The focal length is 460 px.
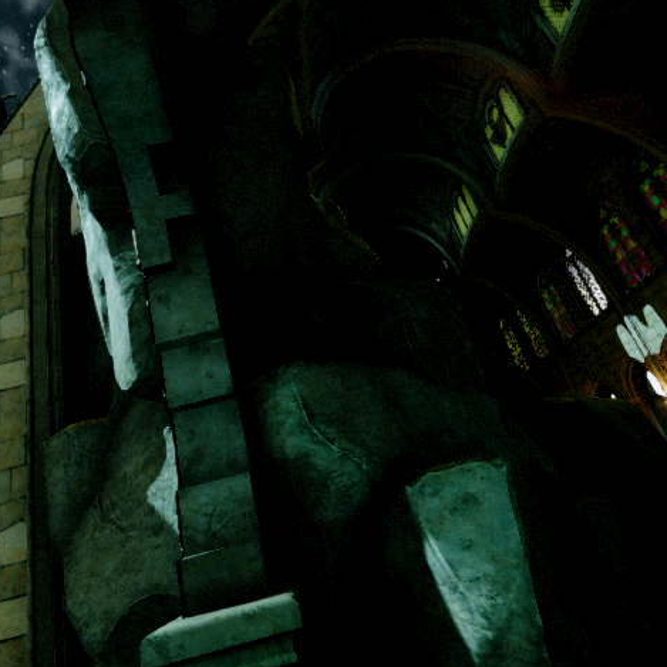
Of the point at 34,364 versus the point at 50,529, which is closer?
the point at 50,529

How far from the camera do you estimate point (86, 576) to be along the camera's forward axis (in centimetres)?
479

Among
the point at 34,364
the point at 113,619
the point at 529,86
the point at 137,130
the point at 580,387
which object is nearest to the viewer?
the point at 137,130

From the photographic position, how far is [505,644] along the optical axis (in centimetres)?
264

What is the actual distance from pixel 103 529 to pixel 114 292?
278 cm

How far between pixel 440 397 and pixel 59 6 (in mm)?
6176

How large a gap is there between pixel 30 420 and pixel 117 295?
2765 mm

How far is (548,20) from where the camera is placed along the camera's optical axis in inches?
682

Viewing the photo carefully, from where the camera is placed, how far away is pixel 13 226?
7641 millimetres

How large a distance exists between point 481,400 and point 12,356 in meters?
6.74

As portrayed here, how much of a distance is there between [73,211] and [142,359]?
71.0 feet

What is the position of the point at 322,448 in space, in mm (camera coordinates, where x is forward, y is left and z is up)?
(3691, 103, -950)

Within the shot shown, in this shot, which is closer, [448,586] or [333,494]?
[448,586]

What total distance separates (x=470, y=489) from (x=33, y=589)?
5.57 m

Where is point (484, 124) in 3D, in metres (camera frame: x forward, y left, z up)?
(22.81, -7.19, 10.03)

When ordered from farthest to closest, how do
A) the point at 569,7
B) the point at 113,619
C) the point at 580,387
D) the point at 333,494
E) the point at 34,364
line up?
the point at 580,387, the point at 569,7, the point at 34,364, the point at 113,619, the point at 333,494

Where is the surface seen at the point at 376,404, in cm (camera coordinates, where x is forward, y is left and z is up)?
(418, -38, -66)

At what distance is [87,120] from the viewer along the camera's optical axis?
4.64 meters

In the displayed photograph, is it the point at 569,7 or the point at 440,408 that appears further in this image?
the point at 569,7

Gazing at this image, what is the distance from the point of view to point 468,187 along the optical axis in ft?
78.9

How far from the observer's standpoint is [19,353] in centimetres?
669

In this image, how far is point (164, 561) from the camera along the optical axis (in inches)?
170

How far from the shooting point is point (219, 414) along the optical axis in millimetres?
3795
